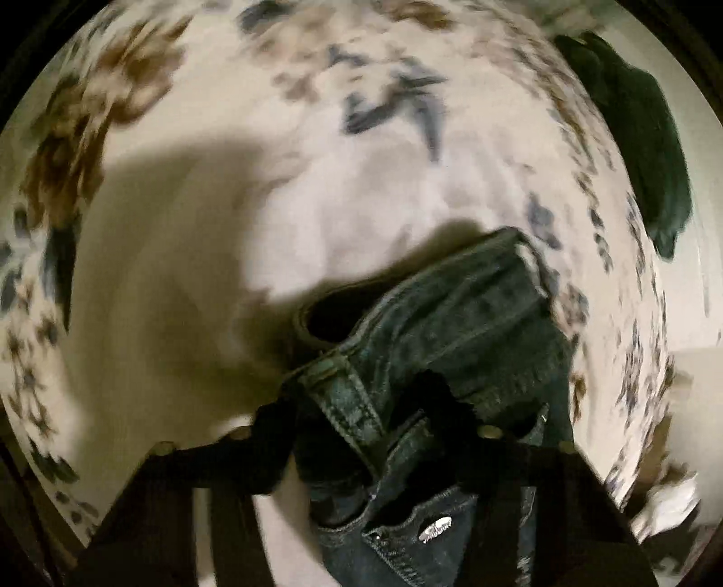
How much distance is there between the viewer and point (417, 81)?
130 millimetres

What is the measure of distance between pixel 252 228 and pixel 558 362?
16.8 cm

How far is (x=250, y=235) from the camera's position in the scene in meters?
0.090

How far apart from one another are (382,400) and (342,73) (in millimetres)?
159

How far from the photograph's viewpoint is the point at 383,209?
0.111 meters

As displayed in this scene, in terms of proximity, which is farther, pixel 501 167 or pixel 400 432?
pixel 501 167

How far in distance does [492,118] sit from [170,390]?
0.820 ft

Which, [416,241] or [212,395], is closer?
[212,395]

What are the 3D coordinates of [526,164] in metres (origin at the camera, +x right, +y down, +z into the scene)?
(0.127, -0.109, 0.169)

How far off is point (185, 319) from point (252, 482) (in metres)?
0.058

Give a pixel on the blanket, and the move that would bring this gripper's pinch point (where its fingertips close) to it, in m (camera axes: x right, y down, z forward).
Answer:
[181,272], offset (-0.062, -0.046, -0.050)

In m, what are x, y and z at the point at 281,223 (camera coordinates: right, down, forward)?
(-0.030, -0.029, 0.094)

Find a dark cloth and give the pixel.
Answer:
(633,136)

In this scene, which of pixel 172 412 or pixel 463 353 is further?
pixel 463 353

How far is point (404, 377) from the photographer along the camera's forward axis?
108mm

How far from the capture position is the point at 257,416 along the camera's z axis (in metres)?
0.086

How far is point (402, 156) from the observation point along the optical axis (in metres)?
0.118

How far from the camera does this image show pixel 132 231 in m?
0.074

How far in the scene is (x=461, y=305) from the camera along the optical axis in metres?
0.116
